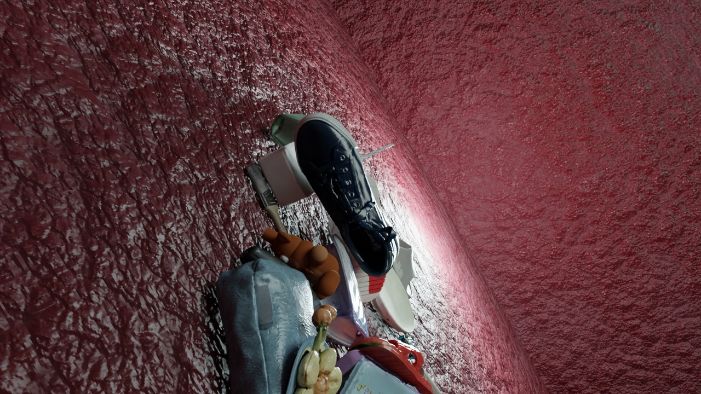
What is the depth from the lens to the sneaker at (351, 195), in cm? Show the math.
Edge pixels: (304, 117), (392, 265)
Real size parallel to the image plane ~ 27.7 cm
Size in pixels = sqrt((392 - 304)**2 + (265 - 117)**2) = 172 px
Focal length ~ 500 px
Distance = focal length * real size / size in pixels = 500 * 27.7 / 172 = 80.5 cm
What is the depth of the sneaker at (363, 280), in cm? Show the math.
Edge pixels: (367, 175), (375, 297)
Real size parallel to the image plane ~ 23.4 cm
Size in pixels = sqrt((375 - 367)**2 + (297 - 175)**2) = 122 px
Distance = focal length * real size / size in pixels = 500 * 23.4 / 122 = 95.9 cm
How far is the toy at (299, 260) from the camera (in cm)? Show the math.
Edge pixels: (267, 227), (332, 294)
Real size parallel to the image plane ~ 13.4 cm
Size in pixels = sqrt((332 - 267)**2 + (294 - 227)**2) = 93 px
Distance = focal length * real size / size in pixels = 500 * 13.4 / 93 = 72.0 cm
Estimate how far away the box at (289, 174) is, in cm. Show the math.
Edge pixels: (275, 150), (297, 201)
Real size parallel to the image plane ~ 9.8 cm
Size in pixels = sqrt((297 - 275)**2 + (201 - 150)**2) = 56 px
Distance = focal length * real size / size in pixels = 500 * 9.8 / 56 = 87.5 cm
